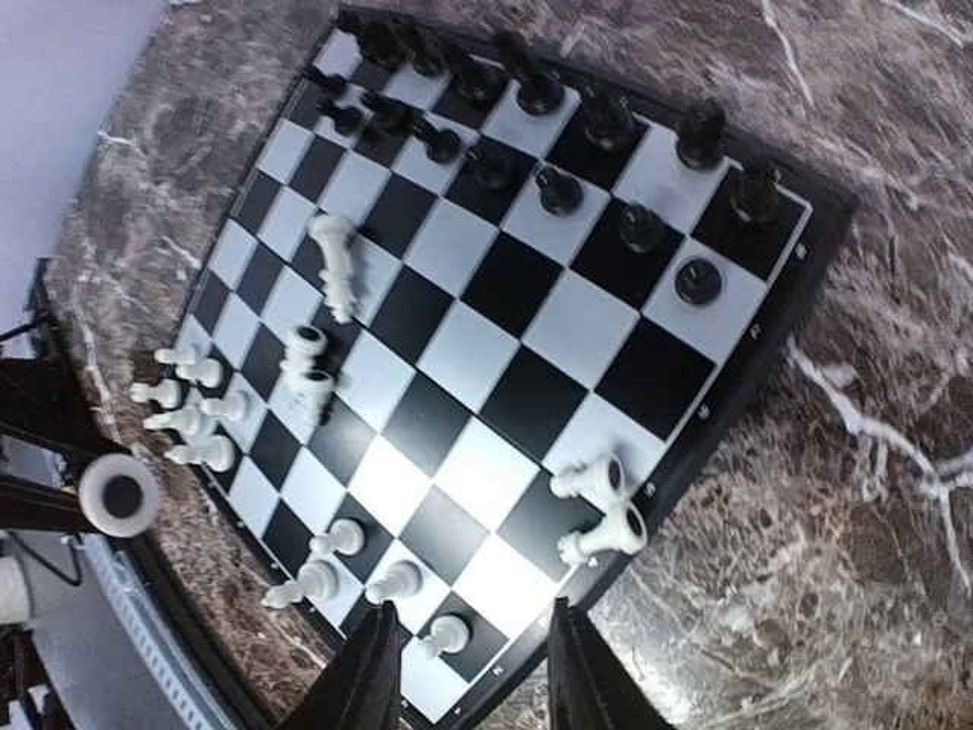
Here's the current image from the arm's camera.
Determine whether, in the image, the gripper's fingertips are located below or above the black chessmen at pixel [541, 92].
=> below
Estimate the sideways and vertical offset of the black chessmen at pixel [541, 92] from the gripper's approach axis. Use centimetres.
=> right by 2.5 cm, then up by 10.4 cm
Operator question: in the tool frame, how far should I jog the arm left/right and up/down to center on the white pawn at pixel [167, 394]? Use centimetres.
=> left by 18.5 cm, then down by 4.9 cm
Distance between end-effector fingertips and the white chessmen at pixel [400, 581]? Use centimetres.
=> 11.5 cm
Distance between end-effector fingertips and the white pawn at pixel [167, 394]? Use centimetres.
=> 26.4 cm
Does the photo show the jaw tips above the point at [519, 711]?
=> yes
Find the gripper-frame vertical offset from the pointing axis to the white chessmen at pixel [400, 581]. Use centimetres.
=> down by 7.7 cm
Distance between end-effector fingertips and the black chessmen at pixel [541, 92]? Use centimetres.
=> 17.8 cm
